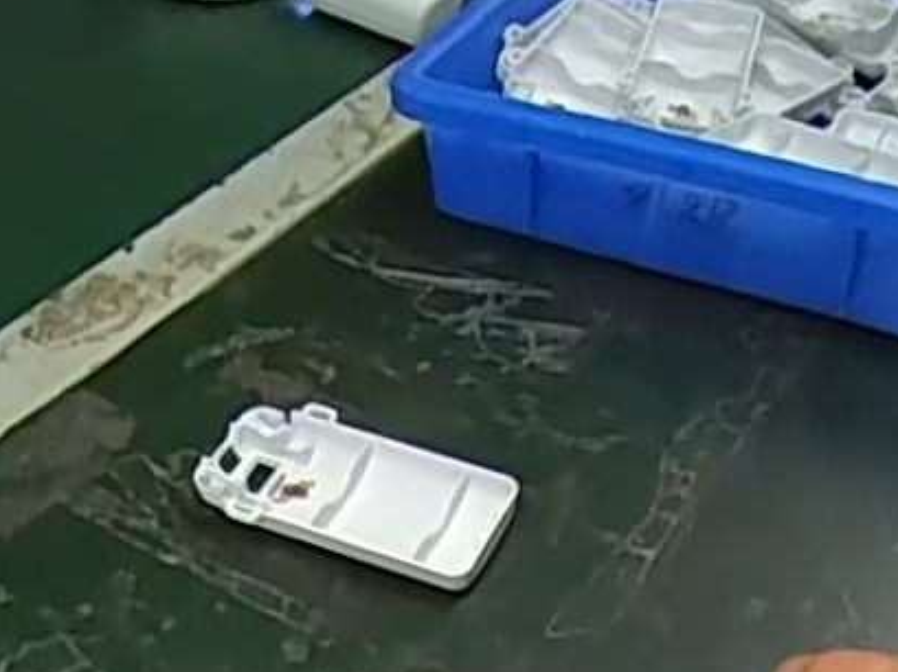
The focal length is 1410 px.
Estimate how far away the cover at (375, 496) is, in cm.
43.4
